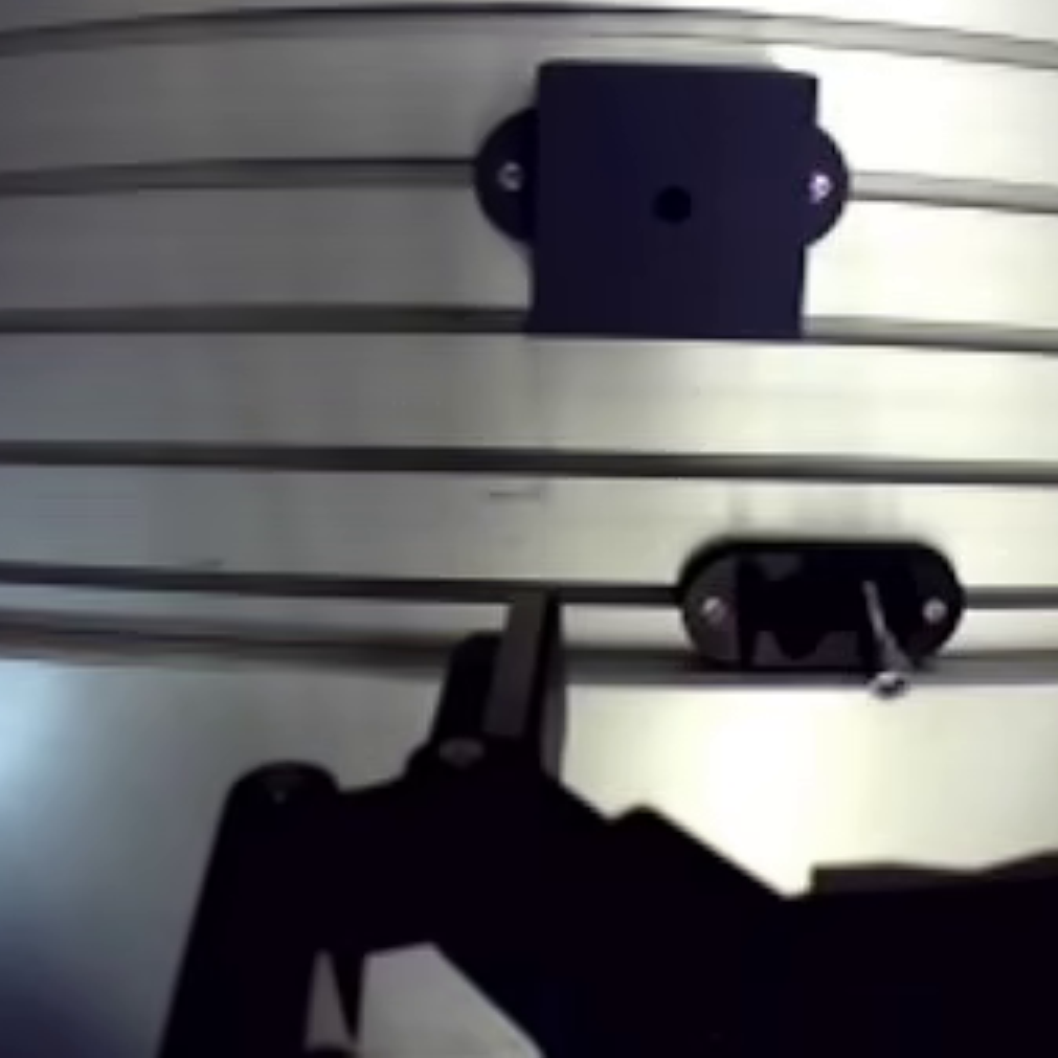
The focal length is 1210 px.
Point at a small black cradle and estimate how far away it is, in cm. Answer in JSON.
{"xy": [767, 601], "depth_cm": 42.4}
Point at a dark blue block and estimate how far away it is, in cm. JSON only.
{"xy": [673, 271], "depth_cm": 32.2}
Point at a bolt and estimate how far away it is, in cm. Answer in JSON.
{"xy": [890, 682], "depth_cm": 42.7}
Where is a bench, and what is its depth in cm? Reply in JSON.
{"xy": [108, 397], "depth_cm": 39.9}
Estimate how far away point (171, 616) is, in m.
0.432
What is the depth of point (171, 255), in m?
0.382
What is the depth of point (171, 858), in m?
0.459
